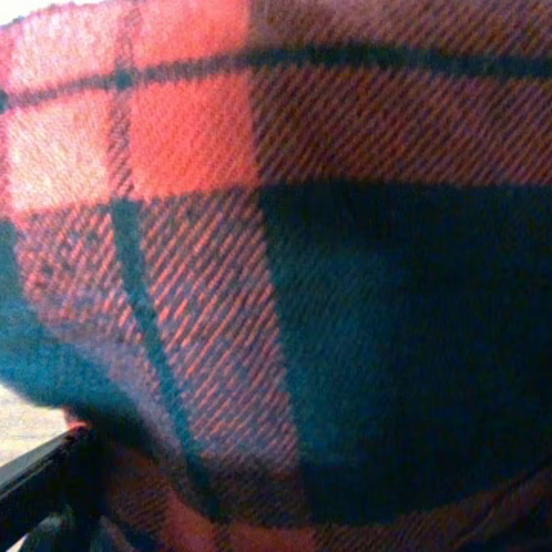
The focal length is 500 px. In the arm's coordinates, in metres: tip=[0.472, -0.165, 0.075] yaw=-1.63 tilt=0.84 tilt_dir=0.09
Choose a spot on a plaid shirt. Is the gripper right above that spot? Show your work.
Plaid shirt: at (364, 238)
Going straight down, the gripper lands at: (330, 452)
Offset right in the picture ≈ 0.011 m
Offset up in the picture ≈ 0.024 m
Picture right, in the arm's axes = (cos(yaw), sin(yaw)) = (cos(-1.63), sin(-1.63)) = (-0.059, -0.998)
Picture up, in the arm's axes = (-sin(yaw), cos(yaw)) = (0.998, -0.059)
Move = offset right × picture right + offset up × picture up = 0.011 × (-0.059, -0.998) + 0.024 × (0.998, -0.059) = (0.023, -0.012) m
Goal = tip + move = (0.472, -0.165) + (0.023, -0.012) = (0.495, -0.177) m
Distance to move = √(0.023² + (-0.012)²) = 0.026 m
Lined up (within 0.02 m)? 0.026 ≥ 0.02, so no
